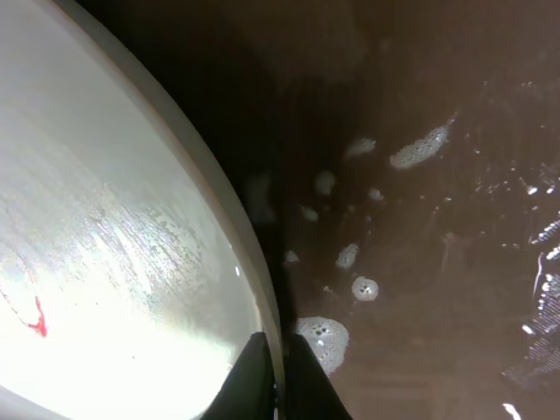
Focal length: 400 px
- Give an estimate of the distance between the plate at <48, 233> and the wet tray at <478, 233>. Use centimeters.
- about 10.4 centimeters
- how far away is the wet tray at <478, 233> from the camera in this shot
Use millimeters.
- about 73 millimeters
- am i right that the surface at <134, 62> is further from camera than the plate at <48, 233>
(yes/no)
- no
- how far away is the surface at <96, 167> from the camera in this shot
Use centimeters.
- about 9.1 centimeters
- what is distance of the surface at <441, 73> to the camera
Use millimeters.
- about 62 millimeters
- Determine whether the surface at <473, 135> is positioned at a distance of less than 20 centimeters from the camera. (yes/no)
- yes
